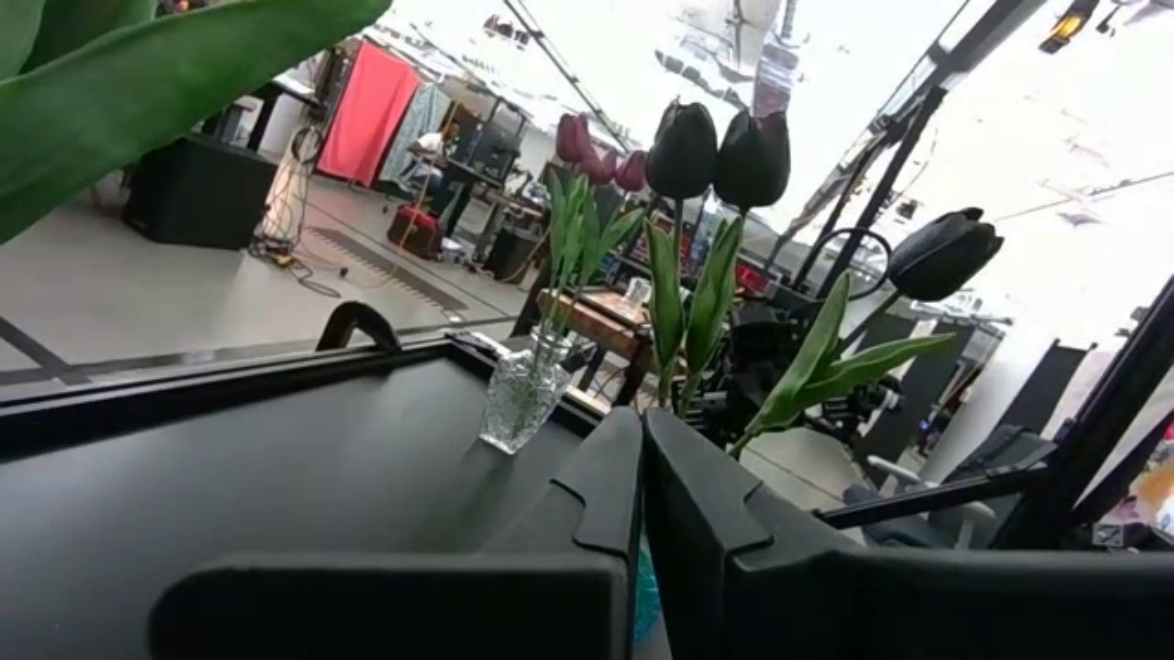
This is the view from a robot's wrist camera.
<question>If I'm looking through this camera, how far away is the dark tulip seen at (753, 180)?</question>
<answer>Somewhere near 28.5 centimetres.</answer>
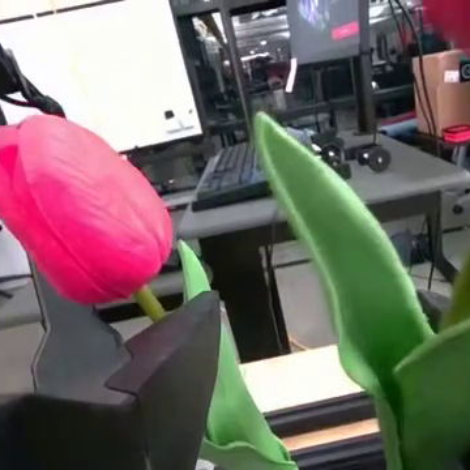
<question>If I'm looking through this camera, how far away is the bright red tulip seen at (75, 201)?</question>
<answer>Somewhere near 8.5 centimetres.</answer>
